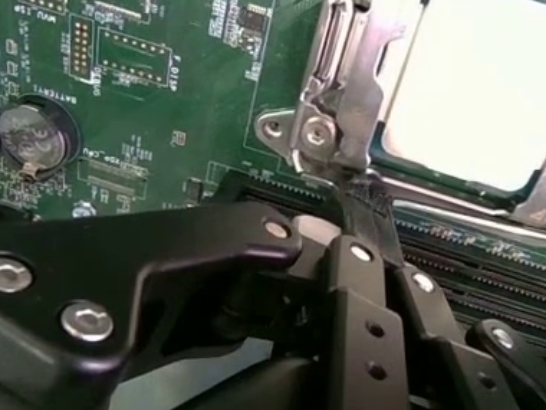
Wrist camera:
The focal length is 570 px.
Question: Let me know whether the cpu cover at x=349, y=41 is farther from the camera than 0.2 m.
Answer: no

Question: I'd like the distance from the camera to the point at x=35, y=114. In meters, please. Round it.
Answer: 0.16 m, roughly.

Question: whats closer to the camera the point at x=206, y=281 or the point at x=144, y=186
Answer: The point at x=206, y=281 is the nearer one.

